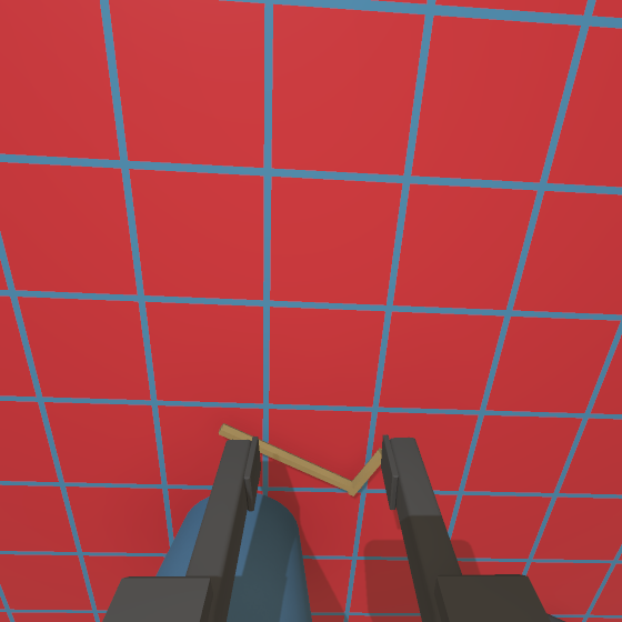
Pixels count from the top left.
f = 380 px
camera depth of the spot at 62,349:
13cm.
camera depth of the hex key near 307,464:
15cm.
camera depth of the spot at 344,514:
16cm.
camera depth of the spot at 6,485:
15cm.
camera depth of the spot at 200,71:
10cm.
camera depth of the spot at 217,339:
13cm.
